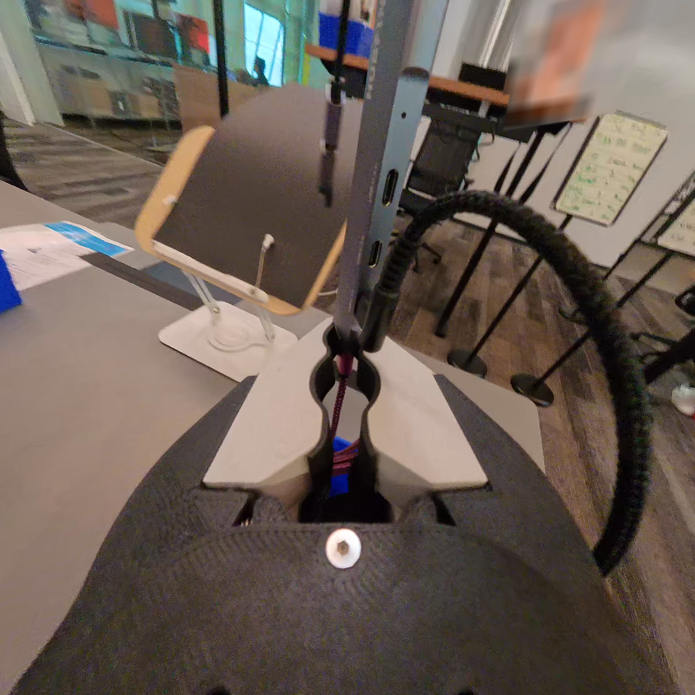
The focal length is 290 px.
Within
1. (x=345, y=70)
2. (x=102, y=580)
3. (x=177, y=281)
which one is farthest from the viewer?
(x=345, y=70)

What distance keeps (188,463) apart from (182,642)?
0.03 meters

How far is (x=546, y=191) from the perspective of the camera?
137.08 inches

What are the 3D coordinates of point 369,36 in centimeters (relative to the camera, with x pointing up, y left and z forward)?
(137.1, -9.8, 128.5)

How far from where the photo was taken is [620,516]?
0.07 metres

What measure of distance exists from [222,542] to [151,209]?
1.942 ft

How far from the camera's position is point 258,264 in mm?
435

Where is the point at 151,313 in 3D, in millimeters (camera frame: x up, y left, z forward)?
(69, 401, 595)

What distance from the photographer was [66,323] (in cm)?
53.2

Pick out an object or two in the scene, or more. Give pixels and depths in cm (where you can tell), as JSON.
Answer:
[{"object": "grey hub", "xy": [376, 180], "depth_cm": 7.9}, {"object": "printed sheet", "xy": [53, 248], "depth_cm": 68.7}, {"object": "maroon usb-c cable", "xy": [340, 395]}]

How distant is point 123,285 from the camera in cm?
64.5

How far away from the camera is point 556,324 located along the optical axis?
245.5cm

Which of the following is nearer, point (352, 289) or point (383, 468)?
point (383, 468)

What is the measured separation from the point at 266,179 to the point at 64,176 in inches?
139.97

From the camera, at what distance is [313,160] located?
0.46 meters

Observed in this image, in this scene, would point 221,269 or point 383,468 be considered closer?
point 383,468

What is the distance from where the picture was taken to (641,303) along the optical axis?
3216mm

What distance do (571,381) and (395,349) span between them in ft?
7.53
